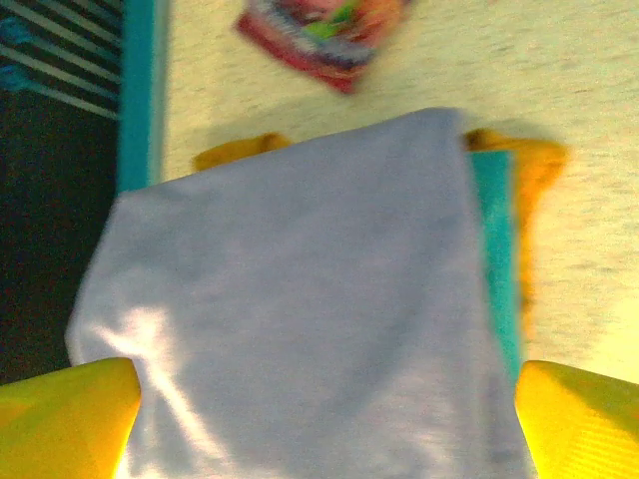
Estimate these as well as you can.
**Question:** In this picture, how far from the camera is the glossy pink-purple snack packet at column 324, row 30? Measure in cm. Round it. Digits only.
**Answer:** 26

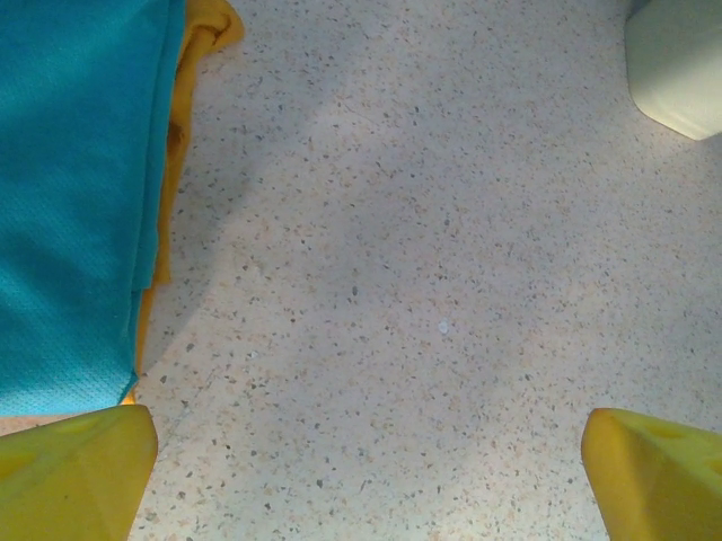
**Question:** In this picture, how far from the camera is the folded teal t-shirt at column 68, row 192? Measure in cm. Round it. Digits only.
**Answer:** 15

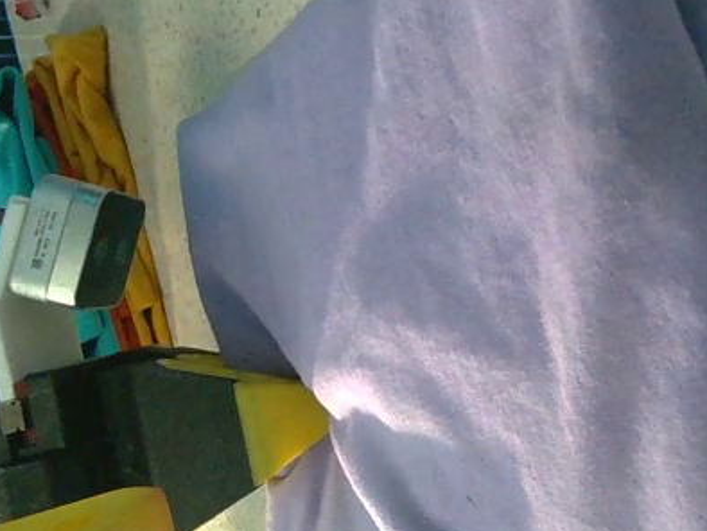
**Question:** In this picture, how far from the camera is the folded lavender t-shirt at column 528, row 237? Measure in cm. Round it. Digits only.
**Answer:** 14

